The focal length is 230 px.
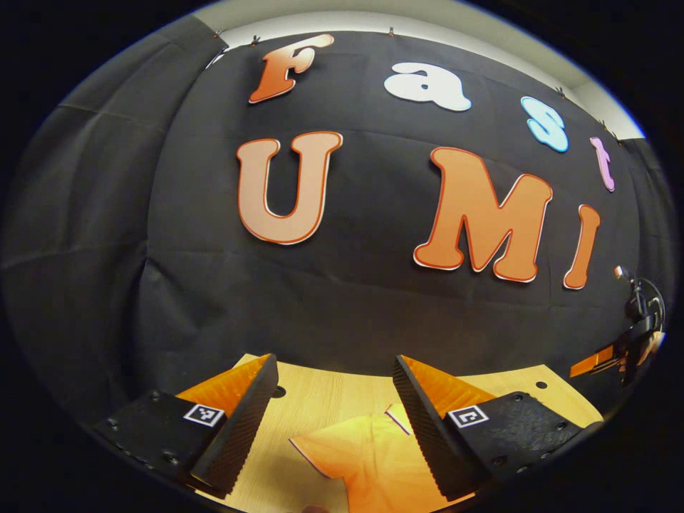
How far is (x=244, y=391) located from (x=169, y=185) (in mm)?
671

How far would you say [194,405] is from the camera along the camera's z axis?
6.0cm

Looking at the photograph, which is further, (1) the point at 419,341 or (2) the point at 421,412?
(1) the point at 419,341

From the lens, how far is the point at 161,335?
1.657 feet

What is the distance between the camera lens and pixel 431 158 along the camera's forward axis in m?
0.43

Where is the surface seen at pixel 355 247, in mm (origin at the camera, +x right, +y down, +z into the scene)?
(30, -22, 498)

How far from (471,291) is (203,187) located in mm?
733

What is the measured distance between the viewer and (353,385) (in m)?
0.51

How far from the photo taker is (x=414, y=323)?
0.51m

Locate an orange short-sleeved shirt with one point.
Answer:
[374,457]

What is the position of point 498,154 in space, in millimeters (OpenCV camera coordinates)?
(382, -287, 406)

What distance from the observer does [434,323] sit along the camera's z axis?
49.8cm

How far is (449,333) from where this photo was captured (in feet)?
1.63

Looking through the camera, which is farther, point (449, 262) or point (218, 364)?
point (218, 364)

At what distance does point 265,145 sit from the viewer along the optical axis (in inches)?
18.69

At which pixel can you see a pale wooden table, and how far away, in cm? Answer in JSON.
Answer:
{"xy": [309, 399], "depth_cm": 43.7}

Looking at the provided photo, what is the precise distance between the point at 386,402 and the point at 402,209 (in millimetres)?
519

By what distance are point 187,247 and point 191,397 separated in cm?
57.7

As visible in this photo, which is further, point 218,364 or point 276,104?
point 218,364
